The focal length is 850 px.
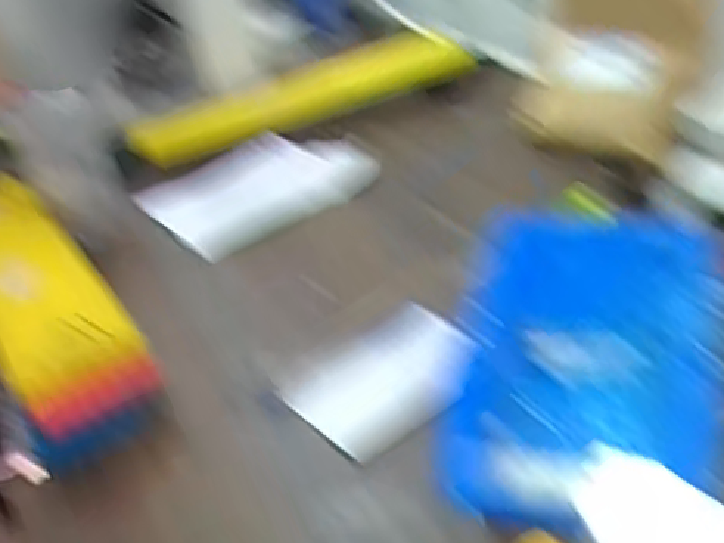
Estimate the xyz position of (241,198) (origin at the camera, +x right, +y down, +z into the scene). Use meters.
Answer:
(-0.120, -0.072, 0.840)

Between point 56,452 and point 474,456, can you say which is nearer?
point 474,456

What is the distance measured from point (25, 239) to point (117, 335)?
17.1cm

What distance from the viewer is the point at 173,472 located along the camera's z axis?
533mm

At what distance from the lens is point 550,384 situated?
513 millimetres

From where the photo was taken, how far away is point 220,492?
50.2 cm

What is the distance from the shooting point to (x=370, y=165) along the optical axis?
2.749 ft

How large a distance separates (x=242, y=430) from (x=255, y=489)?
4.4 cm

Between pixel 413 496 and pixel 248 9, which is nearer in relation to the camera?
pixel 413 496

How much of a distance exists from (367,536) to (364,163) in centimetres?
45.8

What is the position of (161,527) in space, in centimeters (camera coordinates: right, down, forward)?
(-11.6, 14.8, 49.3)

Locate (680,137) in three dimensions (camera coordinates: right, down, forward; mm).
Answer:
(240, -101, 636)

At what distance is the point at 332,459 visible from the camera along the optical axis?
495 mm

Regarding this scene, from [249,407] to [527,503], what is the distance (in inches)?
7.83

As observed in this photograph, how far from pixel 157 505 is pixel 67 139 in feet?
1.382

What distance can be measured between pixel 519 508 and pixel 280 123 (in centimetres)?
62.4

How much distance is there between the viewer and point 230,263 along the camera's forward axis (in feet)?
2.433

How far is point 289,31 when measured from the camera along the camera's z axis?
1.308 metres

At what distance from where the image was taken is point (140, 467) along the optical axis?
536 mm

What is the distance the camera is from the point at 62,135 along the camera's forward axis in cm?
79.0

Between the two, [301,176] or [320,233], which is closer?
[320,233]

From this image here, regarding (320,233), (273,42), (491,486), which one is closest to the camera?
(491,486)

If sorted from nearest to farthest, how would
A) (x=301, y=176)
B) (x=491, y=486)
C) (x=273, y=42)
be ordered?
(x=491, y=486) < (x=301, y=176) < (x=273, y=42)
